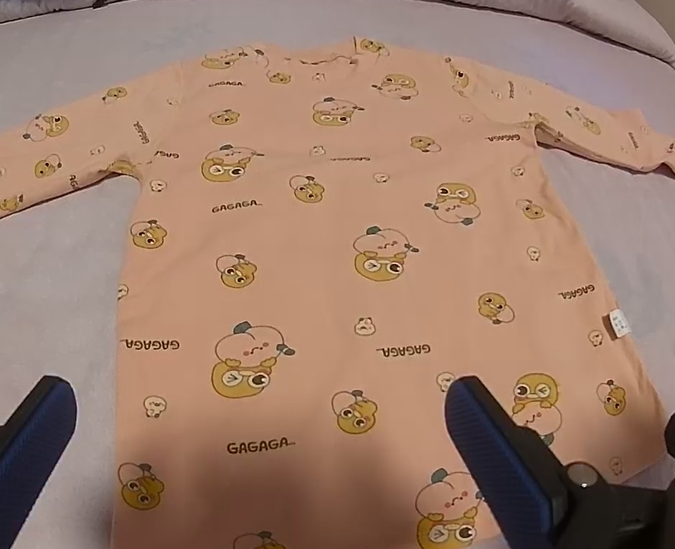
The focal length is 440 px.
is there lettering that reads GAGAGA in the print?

Yes, in several places

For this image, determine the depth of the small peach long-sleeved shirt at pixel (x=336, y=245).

28.5 centimeters

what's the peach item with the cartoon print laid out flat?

It's a long-sleeved shirt.

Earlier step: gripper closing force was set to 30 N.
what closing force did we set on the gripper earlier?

30 N

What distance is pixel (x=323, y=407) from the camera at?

22.5 centimeters

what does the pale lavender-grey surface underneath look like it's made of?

Soft fabric

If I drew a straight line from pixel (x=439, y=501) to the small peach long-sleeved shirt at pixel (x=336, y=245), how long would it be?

16.9 centimeters

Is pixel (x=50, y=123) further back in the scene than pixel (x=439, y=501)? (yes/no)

yes

